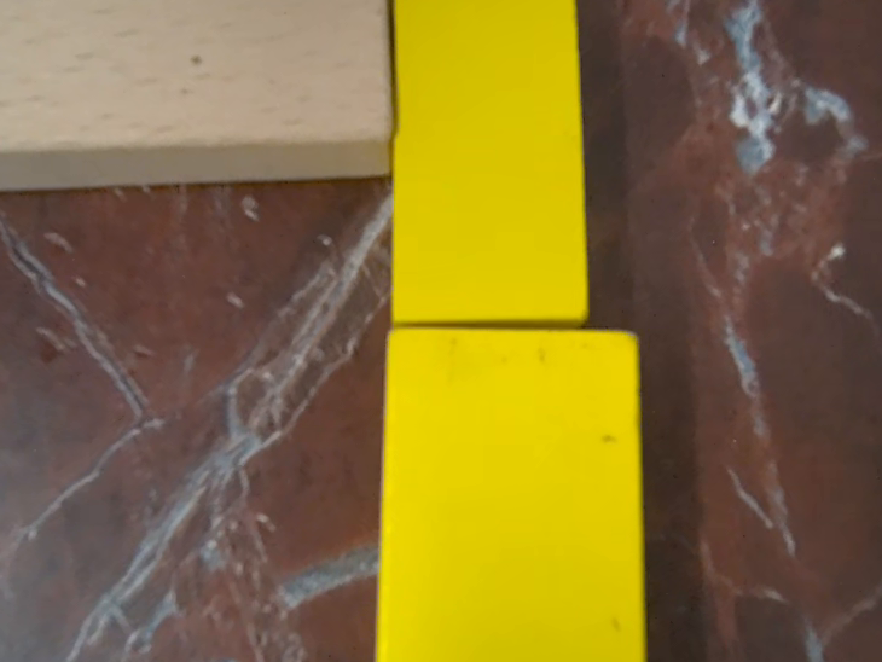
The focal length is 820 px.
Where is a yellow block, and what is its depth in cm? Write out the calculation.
Position in the image: (514, 587)
Edges: (377, 632), (643, 632)
Size in pixels = 643 - 377 = 266 px
Physical size ~ 3.0 cm
Depth = focal length * physical size / size in pixels = 820 * 3.0 / 266 = 9.2 cm
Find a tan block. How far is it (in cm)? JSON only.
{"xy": [103, 50], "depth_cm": 9.9}
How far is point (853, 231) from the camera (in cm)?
12.2
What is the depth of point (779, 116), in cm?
12.4
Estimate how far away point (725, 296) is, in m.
0.118
